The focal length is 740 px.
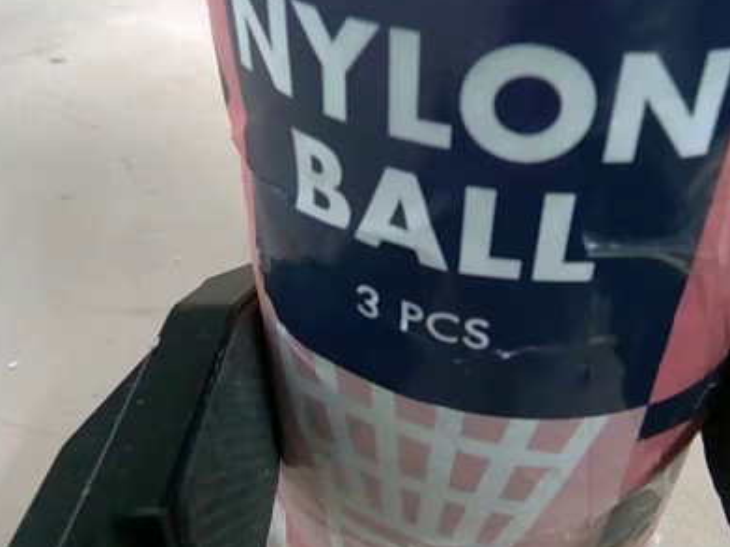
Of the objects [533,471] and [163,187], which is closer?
[533,471]

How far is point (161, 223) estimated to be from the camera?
6.58 inches

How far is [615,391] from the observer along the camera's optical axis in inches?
2.44

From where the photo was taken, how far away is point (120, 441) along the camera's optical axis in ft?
0.215

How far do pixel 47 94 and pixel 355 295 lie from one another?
0.617 feet

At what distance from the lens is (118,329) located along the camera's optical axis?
0.142m

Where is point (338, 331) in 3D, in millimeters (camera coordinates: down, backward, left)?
(5, -65, 2)

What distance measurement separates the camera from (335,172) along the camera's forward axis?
5.7 cm

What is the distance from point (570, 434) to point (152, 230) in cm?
12.2

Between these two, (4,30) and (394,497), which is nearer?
(394,497)

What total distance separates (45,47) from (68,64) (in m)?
0.016

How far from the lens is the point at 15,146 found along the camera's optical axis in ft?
0.642

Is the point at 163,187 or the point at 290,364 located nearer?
the point at 290,364

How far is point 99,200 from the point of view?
0.175 metres

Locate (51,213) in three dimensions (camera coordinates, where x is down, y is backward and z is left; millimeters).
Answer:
(-14, -171, 70)

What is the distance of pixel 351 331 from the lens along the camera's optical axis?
64mm

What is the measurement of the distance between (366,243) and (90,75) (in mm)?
196

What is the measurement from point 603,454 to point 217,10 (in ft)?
0.172

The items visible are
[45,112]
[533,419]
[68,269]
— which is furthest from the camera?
[45,112]

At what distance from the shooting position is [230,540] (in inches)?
2.84

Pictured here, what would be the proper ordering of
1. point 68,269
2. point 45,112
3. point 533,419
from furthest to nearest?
point 45,112, point 68,269, point 533,419

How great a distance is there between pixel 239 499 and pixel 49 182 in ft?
0.433

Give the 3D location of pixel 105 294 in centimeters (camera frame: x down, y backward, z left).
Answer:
(0.4, -14.9, 5.0)
